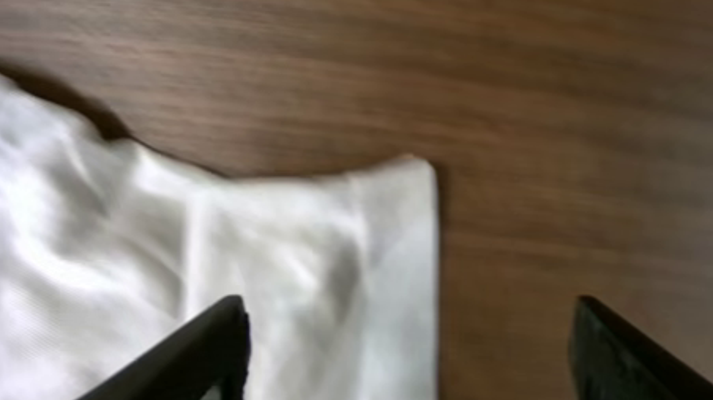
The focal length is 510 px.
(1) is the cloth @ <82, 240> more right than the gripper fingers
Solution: No
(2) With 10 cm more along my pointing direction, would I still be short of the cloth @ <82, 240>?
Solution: No
